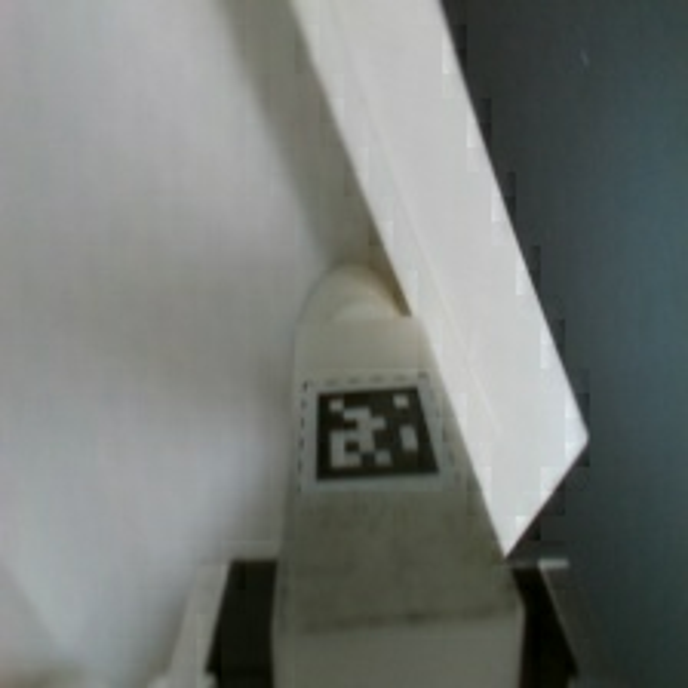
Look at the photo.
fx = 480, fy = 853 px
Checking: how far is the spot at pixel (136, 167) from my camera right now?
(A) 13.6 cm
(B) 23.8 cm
(A)
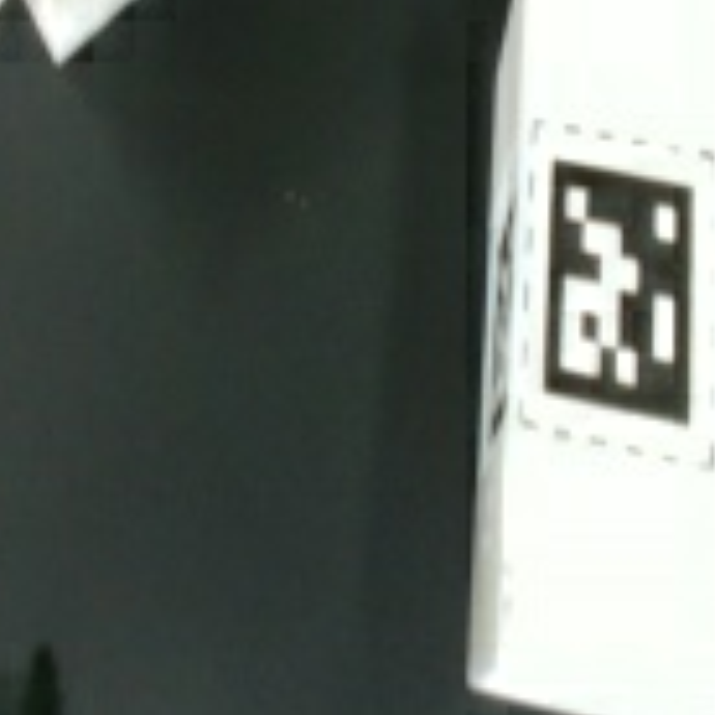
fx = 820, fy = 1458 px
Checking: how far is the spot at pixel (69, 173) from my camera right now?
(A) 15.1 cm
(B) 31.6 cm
(A)
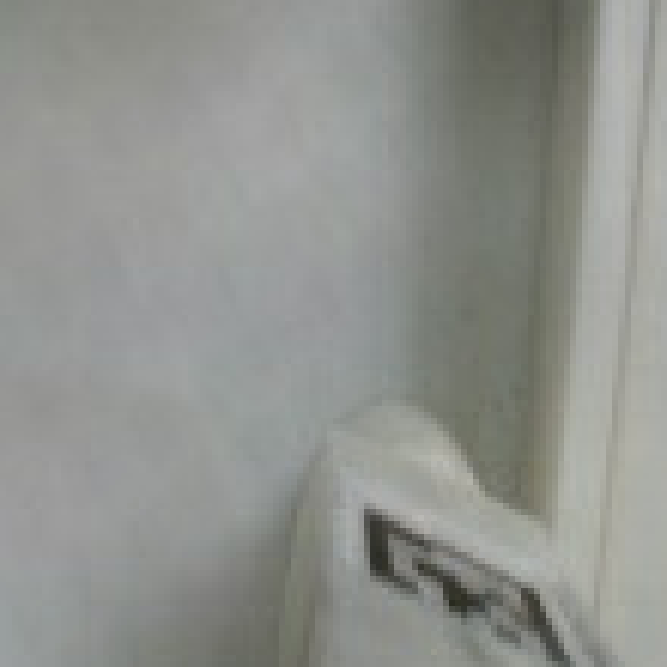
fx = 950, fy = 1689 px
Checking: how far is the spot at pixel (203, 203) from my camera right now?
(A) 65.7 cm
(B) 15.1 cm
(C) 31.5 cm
(B)
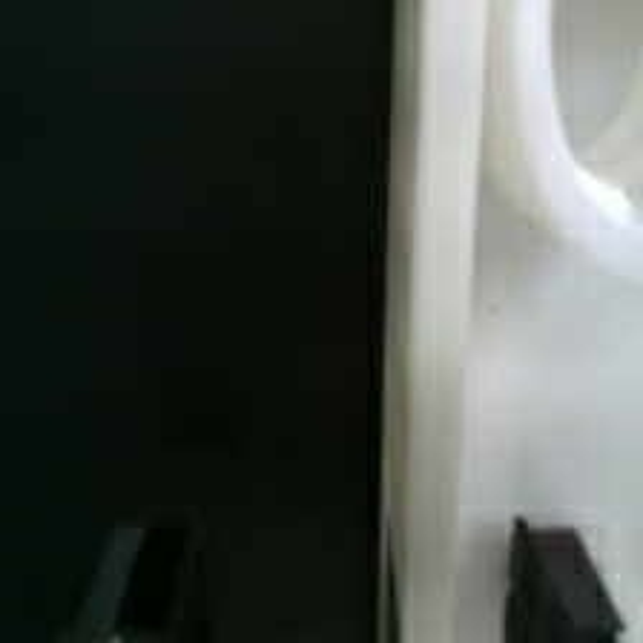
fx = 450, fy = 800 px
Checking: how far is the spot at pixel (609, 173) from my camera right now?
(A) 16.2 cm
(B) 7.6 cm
(B)
